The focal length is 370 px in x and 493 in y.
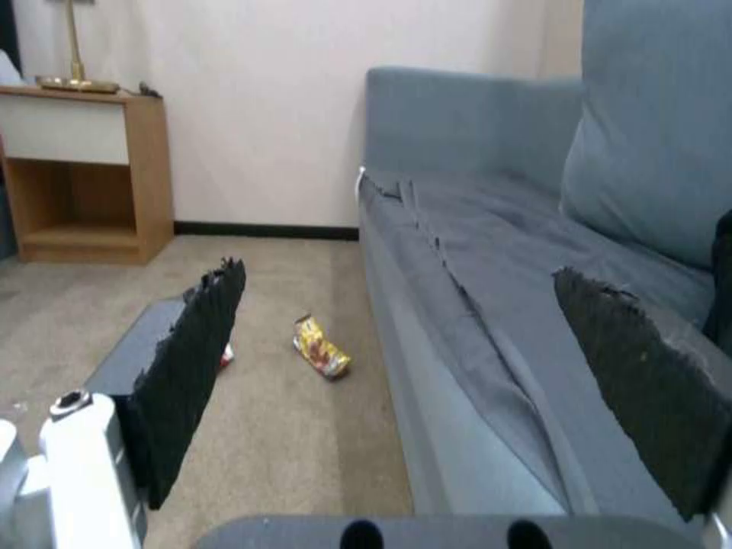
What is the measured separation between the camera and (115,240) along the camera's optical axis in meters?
1.352

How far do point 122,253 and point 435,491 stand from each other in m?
1.345

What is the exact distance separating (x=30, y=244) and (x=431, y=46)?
5.346ft

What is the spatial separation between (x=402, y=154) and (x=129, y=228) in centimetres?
111.9

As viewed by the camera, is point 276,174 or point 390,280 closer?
point 390,280

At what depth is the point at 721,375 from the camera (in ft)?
0.241

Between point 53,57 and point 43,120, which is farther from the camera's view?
point 53,57

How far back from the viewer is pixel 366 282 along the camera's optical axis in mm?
1394

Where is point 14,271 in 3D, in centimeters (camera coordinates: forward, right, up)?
(122.9, -117.3, 0.7)

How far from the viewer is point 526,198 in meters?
1.014

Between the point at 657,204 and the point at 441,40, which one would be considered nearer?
the point at 657,204

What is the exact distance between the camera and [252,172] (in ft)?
5.409

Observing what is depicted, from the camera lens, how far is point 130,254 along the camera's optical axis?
1347mm

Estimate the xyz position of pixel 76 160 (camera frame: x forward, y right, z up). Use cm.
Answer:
(123.8, -97.4, 28.8)

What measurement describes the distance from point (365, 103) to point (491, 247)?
3.543 feet

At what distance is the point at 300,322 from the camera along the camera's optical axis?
1.038 metres

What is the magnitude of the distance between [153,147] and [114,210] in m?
0.321

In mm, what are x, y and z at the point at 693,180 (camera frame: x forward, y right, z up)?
(680, 603, 131)

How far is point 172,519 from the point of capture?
58.0 centimetres

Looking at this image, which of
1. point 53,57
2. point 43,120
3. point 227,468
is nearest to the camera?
point 227,468

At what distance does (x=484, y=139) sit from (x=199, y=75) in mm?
1205

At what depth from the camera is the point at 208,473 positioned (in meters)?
0.655

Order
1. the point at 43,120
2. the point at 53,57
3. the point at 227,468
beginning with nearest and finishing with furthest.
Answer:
the point at 227,468
the point at 43,120
the point at 53,57
